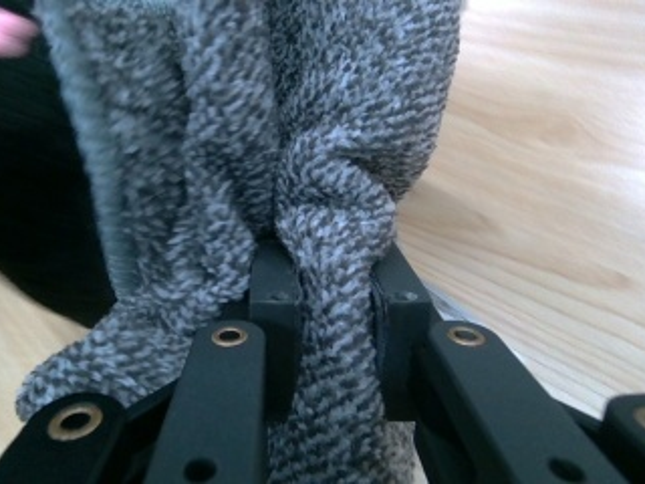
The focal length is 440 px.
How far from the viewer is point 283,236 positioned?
91 millimetres

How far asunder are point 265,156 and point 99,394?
0.052 metres

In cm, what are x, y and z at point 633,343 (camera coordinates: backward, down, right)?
(-15.1, 3.3, 10.1)

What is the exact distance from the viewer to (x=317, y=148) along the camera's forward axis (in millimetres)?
86

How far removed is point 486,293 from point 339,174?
0.105 m

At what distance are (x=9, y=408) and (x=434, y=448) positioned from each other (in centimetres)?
18.9

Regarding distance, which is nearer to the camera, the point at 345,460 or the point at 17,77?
the point at 345,460

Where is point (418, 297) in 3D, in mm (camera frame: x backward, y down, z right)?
(-78, 10, 17)

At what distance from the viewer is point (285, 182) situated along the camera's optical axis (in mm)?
89

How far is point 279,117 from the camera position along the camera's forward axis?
0.301 ft

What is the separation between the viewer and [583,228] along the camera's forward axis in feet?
0.579

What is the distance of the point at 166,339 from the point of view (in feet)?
0.292

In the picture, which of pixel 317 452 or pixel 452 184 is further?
pixel 452 184

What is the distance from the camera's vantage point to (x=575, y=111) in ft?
0.688

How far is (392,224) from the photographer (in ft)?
0.303

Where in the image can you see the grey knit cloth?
(263, 122)

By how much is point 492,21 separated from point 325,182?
0.227 meters

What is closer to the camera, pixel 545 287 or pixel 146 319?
pixel 146 319
